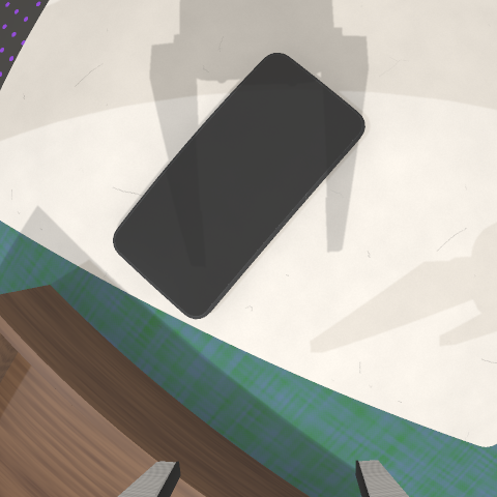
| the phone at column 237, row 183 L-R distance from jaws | Left: 19 millimeters. |
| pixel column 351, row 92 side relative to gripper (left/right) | Right. |
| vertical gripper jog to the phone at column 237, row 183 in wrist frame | Up: 109 millimeters. |
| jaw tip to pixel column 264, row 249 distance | 122 millimeters. |
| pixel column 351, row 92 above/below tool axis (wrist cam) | Up: 161 millimeters. |
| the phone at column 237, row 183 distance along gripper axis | 86 millimeters. |
